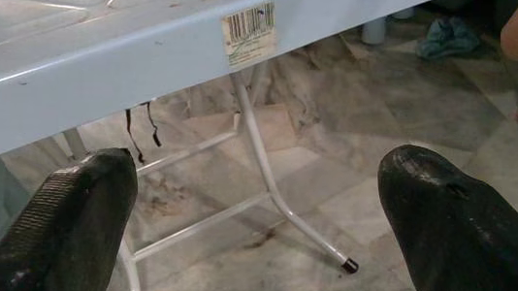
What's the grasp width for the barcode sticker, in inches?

Approximately 1.2 inches.

